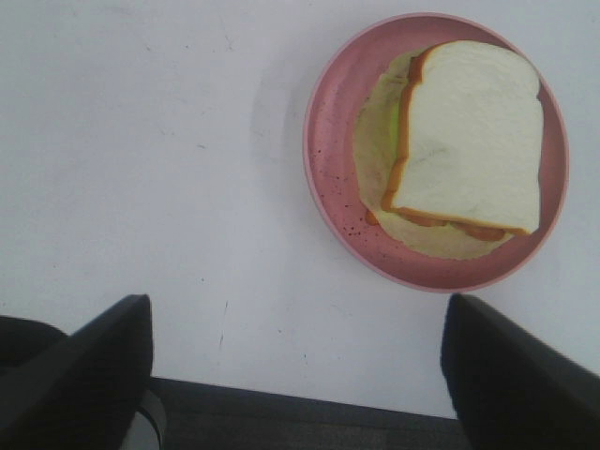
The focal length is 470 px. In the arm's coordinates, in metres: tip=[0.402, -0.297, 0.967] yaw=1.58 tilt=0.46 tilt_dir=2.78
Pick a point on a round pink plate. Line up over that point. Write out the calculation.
Round pink plate: pixel (333, 142)
Spot straight below the gripper: (237, 268)
Offset right in the image ≈ 0.072 m
Offset up in the image ≈ 0.096 m
Image right, in the arm's axes = (cos(yaw), sin(yaw)) = (cos(1.58), sin(1.58)) = (-0.009, 1.000)
Image up, in the arm's axes = (-sin(yaw), cos(yaw)) = (-1.000, -0.009)
Move = offset right · image right + offset up · image up = 0.072 · (-0.009, 1.000) + 0.096 · (-1.000, -0.009) = (-0.097, 0.071) m
New position = tip + move = (0.402, -0.297) + (-0.097, 0.071) = (0.305, -0.226) m
Distance to move = √((-0.097)² + 0.071²) = 0.120 m
Lined up to begin with (within 0.02 m)? 0.120 ≥ 0.02, so no
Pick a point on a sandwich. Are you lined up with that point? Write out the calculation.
Sandwich: pixel (466, 136)
Spot straight below the gripper: (237, 268)
Offset right in the image ≈ 0.154 m
Offset up in the image ≈ 0.094 m
Image right, in the arm's axes = (cos(yaw), sin(yaw)) = (cos(1.58), sin(1.58)) = (-0.009, 1.000)
Image up, in the arm's axes = (-sin(yaw), cos(yaw)) = (-1.000, -0.009)
Move = offset right · image right + offset up · image up = 0.154 · (-0.009, 1.000) + 0.094 · (-1.000, -0.009) = (-0.095, 0.153) m
New position = tip + move = (0.402, -0.297) + (-0.095, 0.153) = (0.307, -0.144) m
Distance to move = √((-0.095)² + 0.153²) = 0.180 m
Lined up (within 0.02 m)? 0.180 ≥ 0.02, so no
